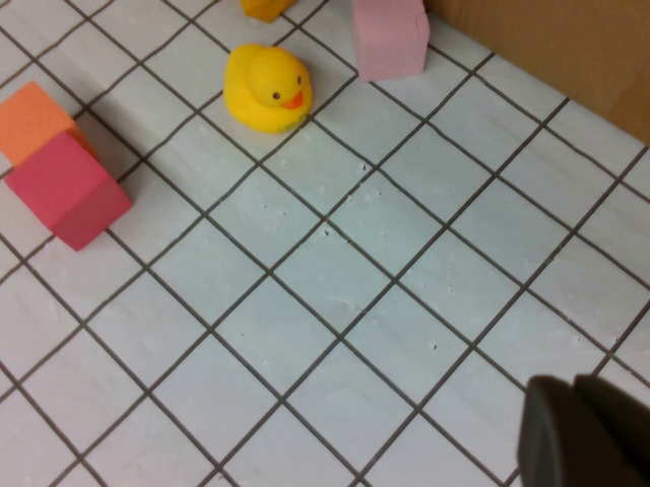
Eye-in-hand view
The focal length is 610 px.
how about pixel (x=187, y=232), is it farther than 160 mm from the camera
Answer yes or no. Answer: yes
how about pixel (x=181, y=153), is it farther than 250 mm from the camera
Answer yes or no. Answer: yes
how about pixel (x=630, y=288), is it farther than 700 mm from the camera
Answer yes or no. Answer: no
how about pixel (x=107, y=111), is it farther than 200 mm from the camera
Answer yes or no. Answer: yes
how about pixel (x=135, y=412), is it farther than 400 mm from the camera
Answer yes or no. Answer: no
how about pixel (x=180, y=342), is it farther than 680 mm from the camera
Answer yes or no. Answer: no
